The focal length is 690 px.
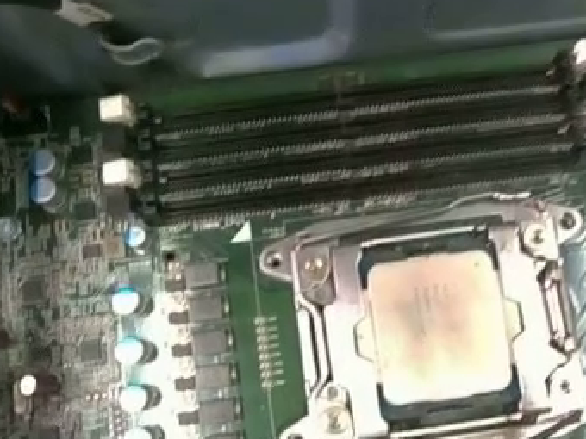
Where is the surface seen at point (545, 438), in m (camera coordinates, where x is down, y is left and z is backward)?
(0.067, -0.077, -0.197)

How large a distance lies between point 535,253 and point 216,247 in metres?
0.101

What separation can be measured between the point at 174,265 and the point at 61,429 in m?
0.060

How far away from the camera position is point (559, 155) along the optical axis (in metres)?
0.213

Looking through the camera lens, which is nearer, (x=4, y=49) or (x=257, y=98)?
(x=4, y=49)

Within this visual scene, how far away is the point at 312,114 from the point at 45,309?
0.105m

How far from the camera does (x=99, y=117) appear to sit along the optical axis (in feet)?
0.777

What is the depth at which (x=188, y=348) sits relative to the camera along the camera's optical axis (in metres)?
0.214

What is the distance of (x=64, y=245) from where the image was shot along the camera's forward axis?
0.227m

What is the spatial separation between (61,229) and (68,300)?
0.075 ft

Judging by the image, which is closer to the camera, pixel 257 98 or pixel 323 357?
pixel 323 357

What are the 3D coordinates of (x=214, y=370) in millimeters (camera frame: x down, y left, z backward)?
(46, 23, -207)

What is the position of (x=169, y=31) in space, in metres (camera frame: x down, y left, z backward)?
(-0.056, 0.036, -0.214)

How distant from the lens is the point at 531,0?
20.7 cm

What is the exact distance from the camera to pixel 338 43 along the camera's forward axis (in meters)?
0.225

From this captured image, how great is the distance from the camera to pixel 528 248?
20.7 cm

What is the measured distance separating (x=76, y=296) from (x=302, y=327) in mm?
72

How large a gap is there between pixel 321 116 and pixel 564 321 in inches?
4.02

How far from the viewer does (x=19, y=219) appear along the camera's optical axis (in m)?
0.231

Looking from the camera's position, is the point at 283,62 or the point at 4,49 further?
the point at 283,62

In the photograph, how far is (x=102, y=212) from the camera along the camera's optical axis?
228mm
